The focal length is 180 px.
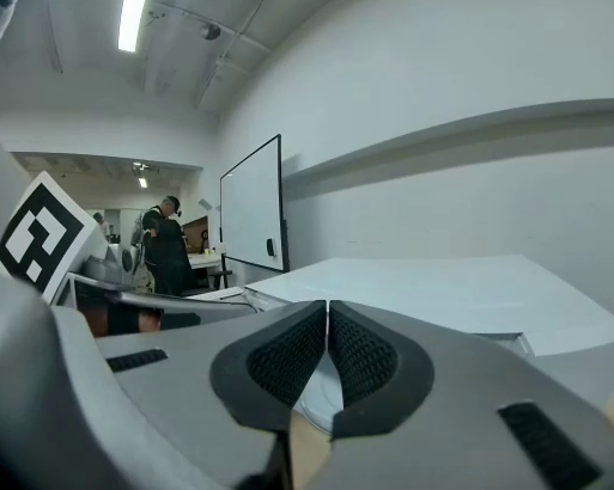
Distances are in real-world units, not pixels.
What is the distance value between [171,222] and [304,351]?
1689mm

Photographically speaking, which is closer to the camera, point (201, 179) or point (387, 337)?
point (387, 337)

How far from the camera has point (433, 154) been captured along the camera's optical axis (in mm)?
642

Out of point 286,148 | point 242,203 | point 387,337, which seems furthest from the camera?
point 242,203

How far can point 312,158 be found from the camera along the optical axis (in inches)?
40.82

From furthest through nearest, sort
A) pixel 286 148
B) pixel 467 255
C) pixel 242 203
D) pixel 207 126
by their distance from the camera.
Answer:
pixel 207 126
pixel 242 203
pixel 286 148
pixel 467 255

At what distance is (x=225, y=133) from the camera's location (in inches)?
86.65

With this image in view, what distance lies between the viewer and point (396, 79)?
574mm

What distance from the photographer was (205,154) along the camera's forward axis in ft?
8.206

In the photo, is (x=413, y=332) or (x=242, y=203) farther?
(x=242, y=203)

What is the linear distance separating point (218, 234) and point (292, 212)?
5.174 feet

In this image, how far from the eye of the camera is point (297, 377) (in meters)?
0.087

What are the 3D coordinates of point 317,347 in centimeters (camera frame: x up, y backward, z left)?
(-6.2, -10.4, -0.5)

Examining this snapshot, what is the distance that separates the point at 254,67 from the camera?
5.095ft

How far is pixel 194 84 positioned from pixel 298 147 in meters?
2.385

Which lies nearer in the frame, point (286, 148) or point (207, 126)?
point (286, 148)

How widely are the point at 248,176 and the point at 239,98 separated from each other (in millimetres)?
1478

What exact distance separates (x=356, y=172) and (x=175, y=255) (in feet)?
4.840

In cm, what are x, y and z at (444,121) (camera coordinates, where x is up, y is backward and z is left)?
(48.3, -48.5, -54.0)

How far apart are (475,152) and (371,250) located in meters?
0.719

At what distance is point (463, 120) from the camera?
1.420ft

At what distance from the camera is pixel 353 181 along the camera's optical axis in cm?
99.7

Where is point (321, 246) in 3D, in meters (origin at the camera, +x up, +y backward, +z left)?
(-0.014, -1.257, -0.098)
